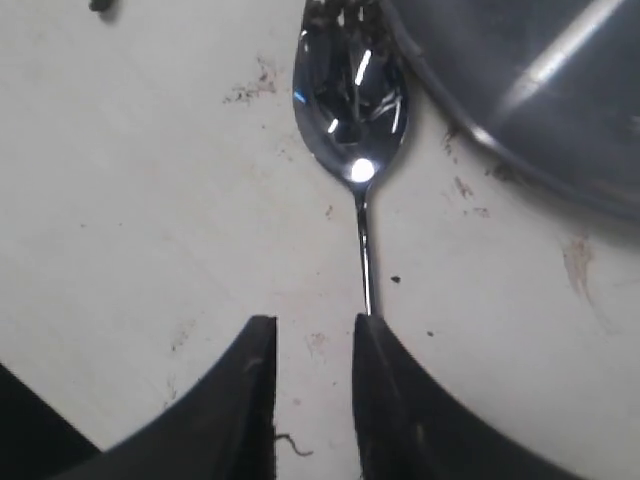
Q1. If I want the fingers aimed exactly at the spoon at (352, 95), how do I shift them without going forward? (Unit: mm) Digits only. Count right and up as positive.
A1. (13, 53)

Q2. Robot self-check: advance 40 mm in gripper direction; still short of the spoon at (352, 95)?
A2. Yes.

